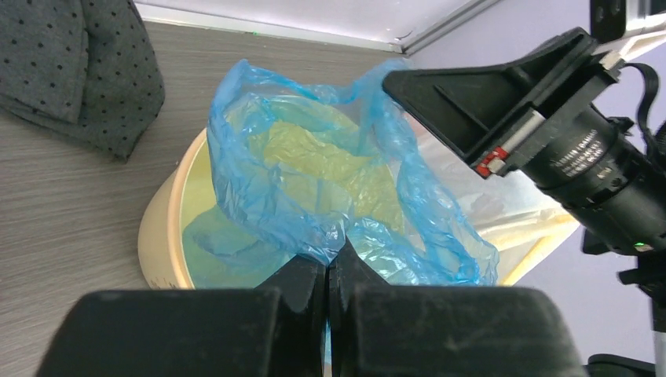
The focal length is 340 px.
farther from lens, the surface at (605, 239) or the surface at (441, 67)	surface at (441, 67)
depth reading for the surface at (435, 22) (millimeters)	822
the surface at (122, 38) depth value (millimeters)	389
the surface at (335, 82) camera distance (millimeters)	699
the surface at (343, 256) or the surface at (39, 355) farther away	surface at (39, 355)
